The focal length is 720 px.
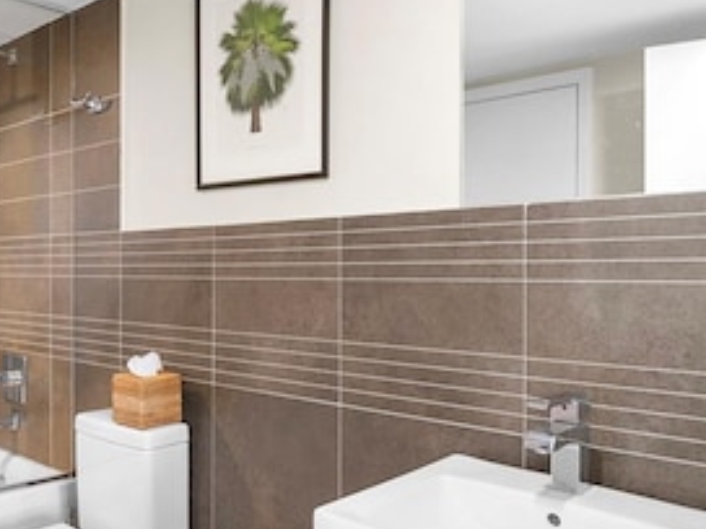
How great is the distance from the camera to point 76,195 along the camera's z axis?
264 cm

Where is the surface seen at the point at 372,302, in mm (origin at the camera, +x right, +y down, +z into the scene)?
(39, 98, 1842)

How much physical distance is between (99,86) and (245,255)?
39.2 inches

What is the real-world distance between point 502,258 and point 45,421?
193cm

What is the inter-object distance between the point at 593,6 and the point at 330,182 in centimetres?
71

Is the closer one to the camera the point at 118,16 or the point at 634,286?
the point at 634,286

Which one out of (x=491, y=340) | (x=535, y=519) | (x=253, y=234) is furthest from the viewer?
(x=253, y=234)

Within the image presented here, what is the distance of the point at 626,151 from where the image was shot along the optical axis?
1.52 m

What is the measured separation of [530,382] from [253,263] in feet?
2.82

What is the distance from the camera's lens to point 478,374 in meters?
1.66

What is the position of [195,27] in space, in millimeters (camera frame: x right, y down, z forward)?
(-504, -742, 2278)

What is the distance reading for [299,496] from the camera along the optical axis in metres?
1.95

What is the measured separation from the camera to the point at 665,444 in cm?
144

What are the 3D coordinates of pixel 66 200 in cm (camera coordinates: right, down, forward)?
(-111, -24, 267)

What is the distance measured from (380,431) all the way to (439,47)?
93cm

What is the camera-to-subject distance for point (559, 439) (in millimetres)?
1452

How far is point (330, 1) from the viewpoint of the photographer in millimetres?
1973

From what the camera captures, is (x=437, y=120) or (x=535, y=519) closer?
(x=535, y=519)

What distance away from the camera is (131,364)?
2144 mm

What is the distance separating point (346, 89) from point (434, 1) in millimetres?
300

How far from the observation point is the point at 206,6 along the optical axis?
2.24m

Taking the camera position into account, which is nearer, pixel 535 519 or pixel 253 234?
pixel 535 519

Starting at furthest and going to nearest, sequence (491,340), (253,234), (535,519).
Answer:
(253,234) → (491,340) → (535,519)
